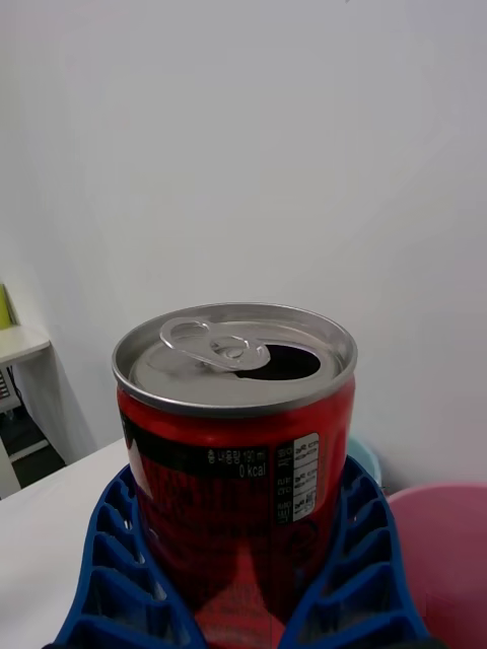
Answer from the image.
Of the two, the surface at (44, 401) and the surface at (75, 449), which is closest to the camera? Answer: Pretty sure it's the surface at (75, 449).
Are the camera and the surface at (154, 125) separated by more than 900 millimetres? Answer: Nope.
What's the z-distance of the surface at (120, 27) from the camera? In mm, please. Answer: About 505 millimetres from the camera.
What is the distance between the camera and the surface at (45, 309)? In mm, please. Answer: Estimated at 1403 millimetres.
